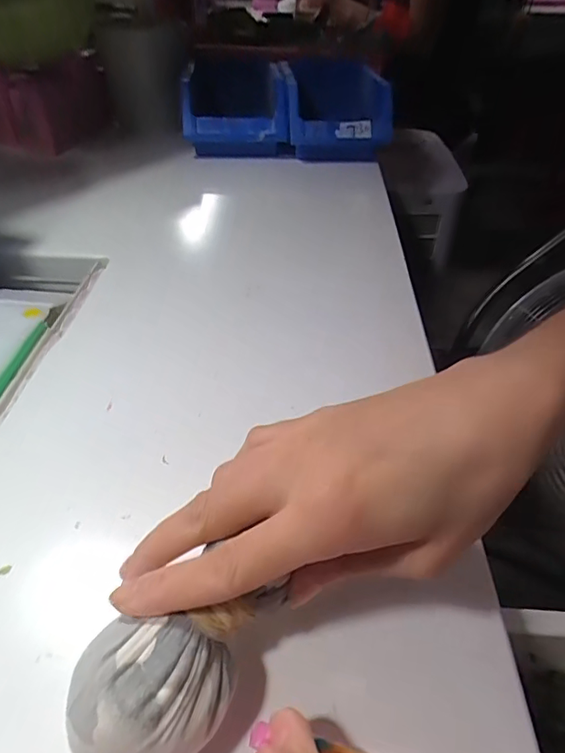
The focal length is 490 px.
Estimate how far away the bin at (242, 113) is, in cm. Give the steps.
Opposite edges: (182, 106), (288, 106)
Physical size ≈ 13.9 cm
Size in pixels = 288 - 182 = 106 px
Depth = focal length * physical size / size in pixels = 490 * 13.9 / 106 = 64.3 cm
